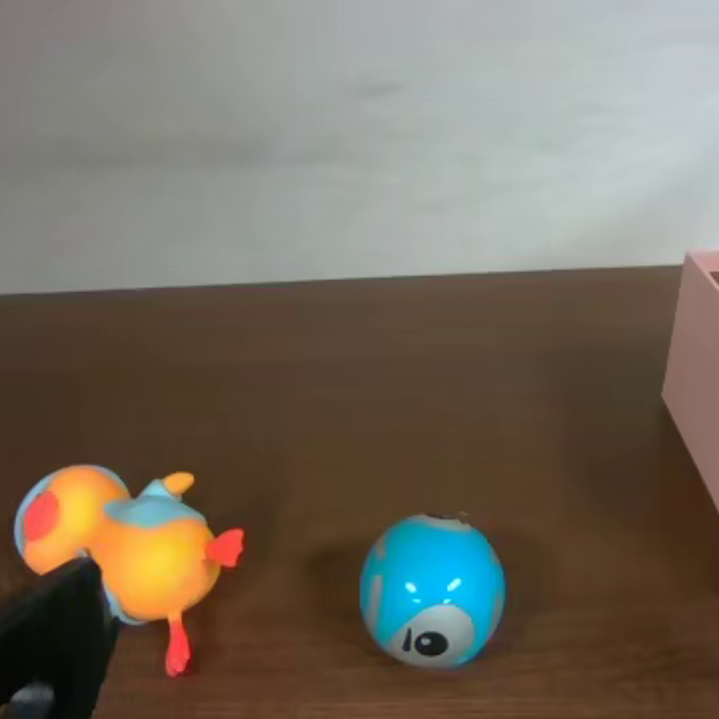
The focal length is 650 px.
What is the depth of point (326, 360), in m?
0.494
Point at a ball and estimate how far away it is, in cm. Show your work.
Pixel: (434, 570)
Opposite edges: (432, 516), (432, 666)
Apparent size = 666 - 516 = 150 px
Real size ~ 5.6 cm
Distance = focal length * real size / apparent size = 650 * 5.6 / 150 = 24.3 cm
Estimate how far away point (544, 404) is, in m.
0.431
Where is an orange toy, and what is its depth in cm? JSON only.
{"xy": [146, 538], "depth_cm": 27.3}
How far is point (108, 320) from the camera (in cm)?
57.0
